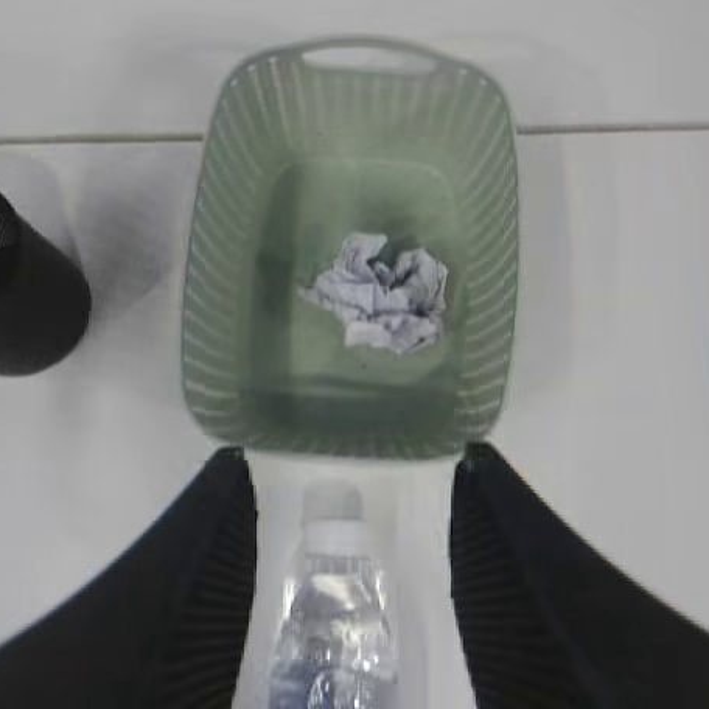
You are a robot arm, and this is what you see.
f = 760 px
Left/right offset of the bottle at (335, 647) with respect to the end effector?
Looks like 5 mm left.
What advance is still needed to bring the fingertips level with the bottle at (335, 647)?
Around 151 mm to go.
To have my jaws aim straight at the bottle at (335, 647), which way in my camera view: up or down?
Shift down, then it points at the bottle at (335, 647).
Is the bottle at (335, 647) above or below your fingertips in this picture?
The bottle at (335, 647) appears below the fingertips in the picture.
